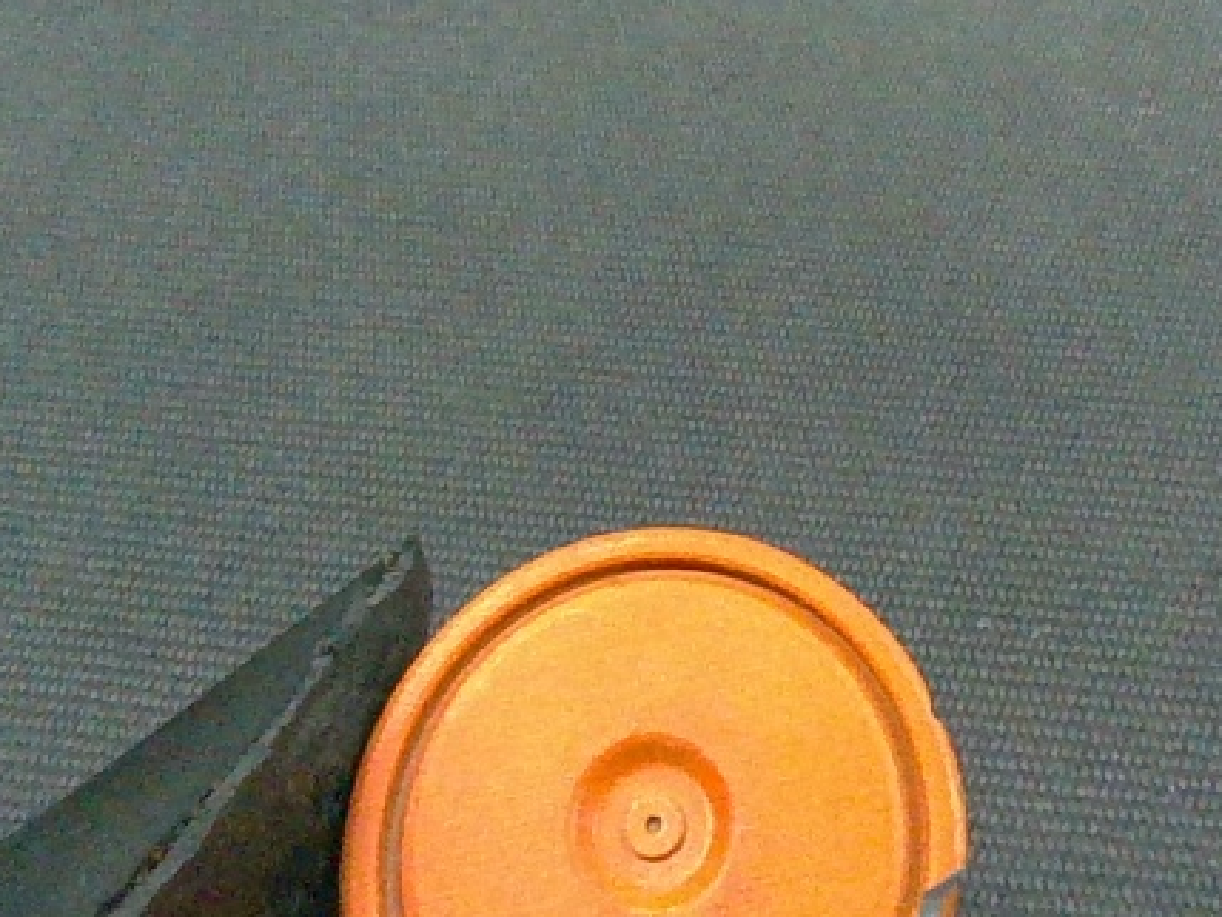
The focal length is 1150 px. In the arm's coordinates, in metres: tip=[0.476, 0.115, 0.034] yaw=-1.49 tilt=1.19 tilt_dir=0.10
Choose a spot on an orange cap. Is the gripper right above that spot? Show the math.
Orange cap: at (650, 804)
Going straight down, the gripper lands at: (851, 814)
Gap right in the image ≈ -0.017 m
Gap up in the image ≈ -0.020 m
Image right, in the arm's axes = (cos(yaw), sin(yaw)) = (cos(-1.49), sin(-1.49)) = (0.081, -0.997)
Image up, in the arm's axes = (-sin(yaw), cos(yaw)) = (0.997, 0.081)
Move = gap right * image right + gap up * image up = -0.017 * (0.081, -0.997) + (-0.020) * (0.997, 0.081) = (-0.021, 0.015) m
Target = tip + move = (0.476, 0.115) + (-0.021, 0.015) = (0.455, 0.130) m
Length of the move = sqrt((-0.021)^2 + 0.015^2) = 0.026 m
Lined up (within 0.02 m)? 0.026 >= 0.02, so no
